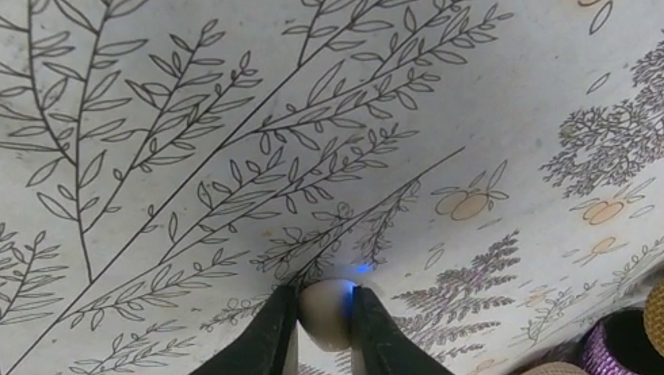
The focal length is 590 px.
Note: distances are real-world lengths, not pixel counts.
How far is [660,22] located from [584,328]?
0.189 m

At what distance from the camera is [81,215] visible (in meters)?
0.102

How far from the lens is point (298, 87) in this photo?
9.8 cm

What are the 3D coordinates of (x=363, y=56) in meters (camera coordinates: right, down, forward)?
(0.005, -0.022, 0.098)

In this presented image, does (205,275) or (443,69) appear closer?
(443,69)

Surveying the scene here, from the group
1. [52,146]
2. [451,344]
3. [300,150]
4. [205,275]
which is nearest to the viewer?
[52,146]

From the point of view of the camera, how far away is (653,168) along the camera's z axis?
169mm

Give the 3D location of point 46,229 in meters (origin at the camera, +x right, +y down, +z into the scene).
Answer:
(-0.050, 0.007, 0.102)

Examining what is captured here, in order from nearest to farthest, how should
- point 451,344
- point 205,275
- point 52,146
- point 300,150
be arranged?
point 52,146 < point 300,150 < point 205,275 < point 451,344

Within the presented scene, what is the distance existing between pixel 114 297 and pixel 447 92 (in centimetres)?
8.1

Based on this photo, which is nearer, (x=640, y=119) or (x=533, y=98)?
(x=533, y=98)

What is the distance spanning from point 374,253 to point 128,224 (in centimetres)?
6.4

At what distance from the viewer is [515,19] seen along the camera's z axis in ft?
0.342

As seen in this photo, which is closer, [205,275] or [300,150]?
[300,150]

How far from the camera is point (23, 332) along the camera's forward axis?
0.122m

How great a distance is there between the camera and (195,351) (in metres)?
0.155

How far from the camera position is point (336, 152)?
0.114 m

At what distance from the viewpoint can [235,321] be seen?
0.494 ft

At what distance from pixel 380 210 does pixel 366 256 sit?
0.73 inches

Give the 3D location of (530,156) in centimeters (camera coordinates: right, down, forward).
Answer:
(4.7, -0.7, 14.0)

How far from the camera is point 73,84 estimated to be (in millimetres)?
83

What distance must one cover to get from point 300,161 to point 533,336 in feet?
0.599
